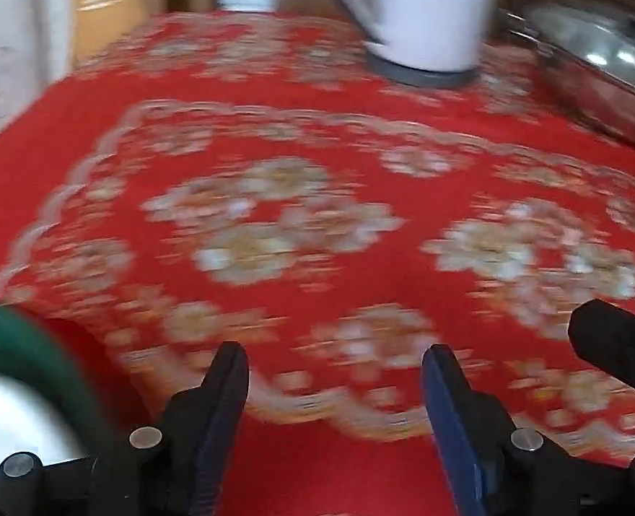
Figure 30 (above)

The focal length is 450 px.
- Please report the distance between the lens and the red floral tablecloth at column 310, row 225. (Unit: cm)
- 30.0 cm.
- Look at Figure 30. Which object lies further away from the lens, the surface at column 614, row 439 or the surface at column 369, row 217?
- The surface at column 369, row 217.
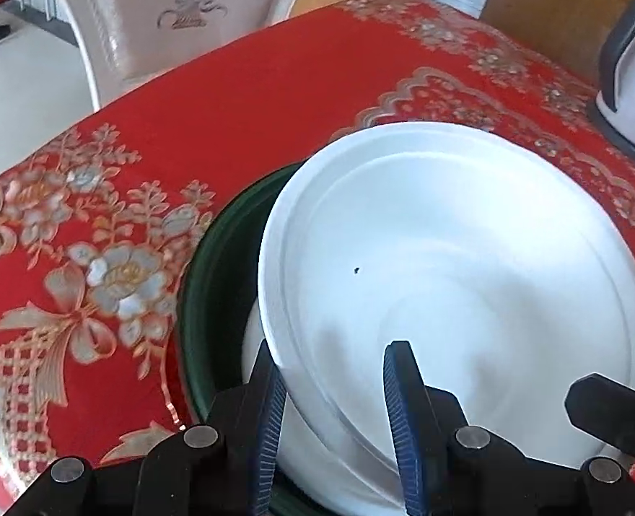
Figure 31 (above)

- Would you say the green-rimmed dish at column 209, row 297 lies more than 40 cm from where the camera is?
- No.
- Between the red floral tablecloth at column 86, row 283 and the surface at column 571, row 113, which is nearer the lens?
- The red floral tablecloth at column 86, row 283.
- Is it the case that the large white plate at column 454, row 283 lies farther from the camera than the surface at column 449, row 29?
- No.
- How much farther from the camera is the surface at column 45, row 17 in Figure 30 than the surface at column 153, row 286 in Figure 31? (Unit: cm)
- 34.1 cm.
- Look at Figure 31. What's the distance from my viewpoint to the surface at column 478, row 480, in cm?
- 6.8 cm.
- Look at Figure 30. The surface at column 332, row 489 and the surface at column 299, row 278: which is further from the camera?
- The surface at column 299, row 278.
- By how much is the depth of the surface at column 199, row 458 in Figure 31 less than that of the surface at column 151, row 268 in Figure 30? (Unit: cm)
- 20.1 cm.
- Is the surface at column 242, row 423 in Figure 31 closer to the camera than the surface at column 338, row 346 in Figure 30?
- Yes.
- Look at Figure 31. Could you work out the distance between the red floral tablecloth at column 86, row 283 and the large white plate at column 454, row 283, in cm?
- 19.7 cm.
